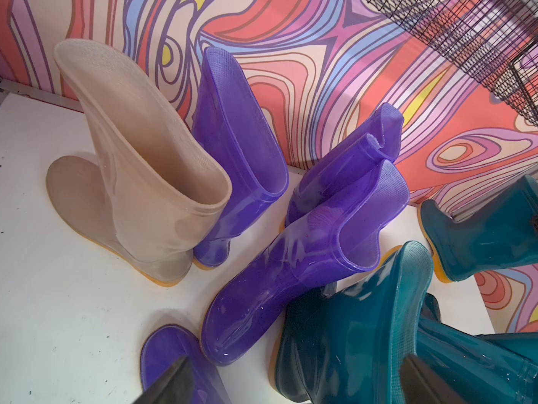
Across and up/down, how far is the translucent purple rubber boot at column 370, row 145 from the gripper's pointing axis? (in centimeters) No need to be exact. You'd move 9 cm right and 3 cm up.
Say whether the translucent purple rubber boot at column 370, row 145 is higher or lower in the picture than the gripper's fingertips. The translucent purple rubber boot at column 370, row 145 is higher in the picture.
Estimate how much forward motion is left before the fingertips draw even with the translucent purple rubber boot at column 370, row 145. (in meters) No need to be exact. Roughly 0.26 m ahead of the tips.
